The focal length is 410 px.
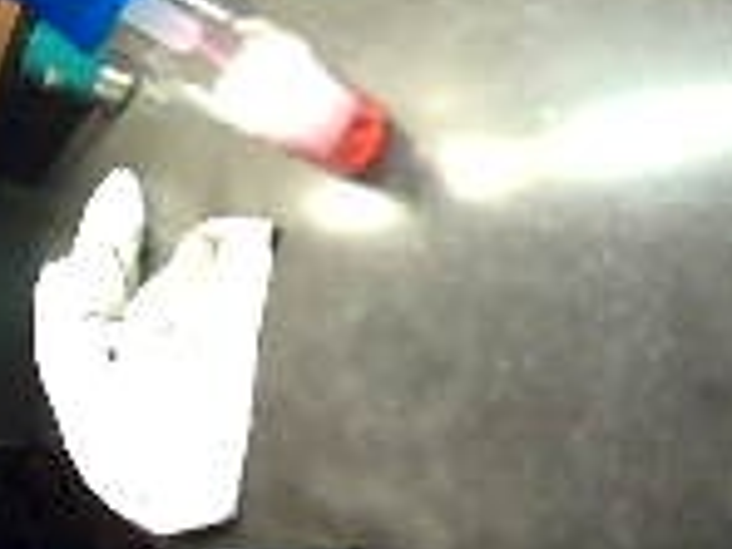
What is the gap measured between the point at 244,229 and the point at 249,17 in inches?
5.89

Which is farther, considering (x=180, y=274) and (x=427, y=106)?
(x=180, y=274)

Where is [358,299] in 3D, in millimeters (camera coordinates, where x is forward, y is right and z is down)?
(223, -4, 14)

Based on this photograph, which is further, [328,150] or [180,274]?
[180,274]

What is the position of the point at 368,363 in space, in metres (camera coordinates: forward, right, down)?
(0.218, 0.001, 0.048)

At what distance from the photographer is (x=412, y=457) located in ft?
0.655

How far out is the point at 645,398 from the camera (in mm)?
142

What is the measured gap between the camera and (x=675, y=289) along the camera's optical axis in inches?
5.42

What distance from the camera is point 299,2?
0.920 ft

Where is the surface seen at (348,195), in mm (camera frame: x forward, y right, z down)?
(233, -10, -46)

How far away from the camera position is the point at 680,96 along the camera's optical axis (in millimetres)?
135

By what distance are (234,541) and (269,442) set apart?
0.380 feet

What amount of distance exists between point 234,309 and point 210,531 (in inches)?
8.18

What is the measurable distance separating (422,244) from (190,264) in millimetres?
187

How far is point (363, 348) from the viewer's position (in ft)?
0.721

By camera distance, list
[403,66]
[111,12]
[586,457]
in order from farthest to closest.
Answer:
[403,66]
[586,457]
[111,12]

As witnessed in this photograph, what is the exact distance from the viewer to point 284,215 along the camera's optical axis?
0.260m

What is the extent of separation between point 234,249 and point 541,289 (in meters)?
0.200

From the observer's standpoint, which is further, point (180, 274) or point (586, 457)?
point (180, 274)

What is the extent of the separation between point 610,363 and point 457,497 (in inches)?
3.96

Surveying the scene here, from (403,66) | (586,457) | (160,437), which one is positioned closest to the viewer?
(586,457)

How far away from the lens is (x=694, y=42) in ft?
0.419

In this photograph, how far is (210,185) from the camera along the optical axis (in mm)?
312
